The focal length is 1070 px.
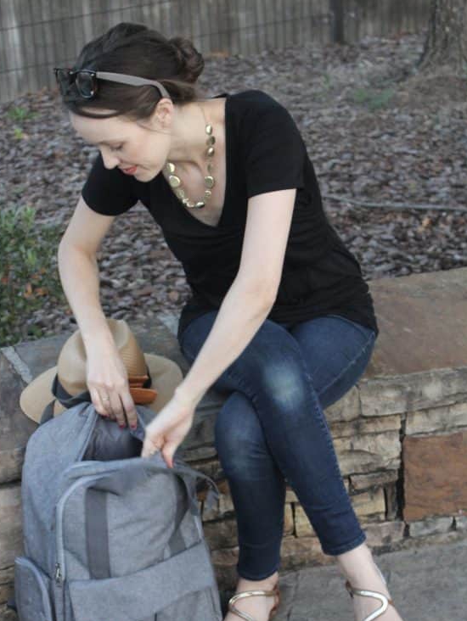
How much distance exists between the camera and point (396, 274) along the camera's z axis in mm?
4491

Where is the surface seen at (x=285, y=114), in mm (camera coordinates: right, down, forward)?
(129, -484, 2666)

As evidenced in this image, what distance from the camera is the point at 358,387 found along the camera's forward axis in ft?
9.32

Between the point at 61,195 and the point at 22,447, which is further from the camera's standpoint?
the point at 61,195

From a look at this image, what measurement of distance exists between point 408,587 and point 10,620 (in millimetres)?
1068

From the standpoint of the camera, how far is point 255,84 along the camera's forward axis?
7.34 meters

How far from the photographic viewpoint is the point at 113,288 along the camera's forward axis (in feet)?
15.1

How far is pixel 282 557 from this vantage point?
3.00 metres

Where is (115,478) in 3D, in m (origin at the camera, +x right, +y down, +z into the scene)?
(-0.27, 0.38, 2.41)

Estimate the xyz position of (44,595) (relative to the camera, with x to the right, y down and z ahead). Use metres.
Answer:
(-0.44, 0.66, 2.47)

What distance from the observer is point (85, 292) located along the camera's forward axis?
2.84 m

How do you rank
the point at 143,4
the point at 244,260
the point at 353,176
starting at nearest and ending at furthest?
the point at 244,260 → the point at 353,176 → the point at 143,4

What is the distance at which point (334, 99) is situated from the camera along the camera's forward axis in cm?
689

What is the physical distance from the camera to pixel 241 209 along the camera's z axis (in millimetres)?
2712

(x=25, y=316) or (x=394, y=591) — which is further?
(x=25, y=316)

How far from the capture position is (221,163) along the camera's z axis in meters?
2.71

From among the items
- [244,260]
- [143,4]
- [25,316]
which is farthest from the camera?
[143,4]

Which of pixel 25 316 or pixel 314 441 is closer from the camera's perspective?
pixel 314 441

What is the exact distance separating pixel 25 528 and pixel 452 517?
4.04 feet

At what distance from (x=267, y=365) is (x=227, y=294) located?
0.21 meters

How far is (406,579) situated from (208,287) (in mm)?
973

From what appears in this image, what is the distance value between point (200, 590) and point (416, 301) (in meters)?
1.20

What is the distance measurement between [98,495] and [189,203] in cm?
79
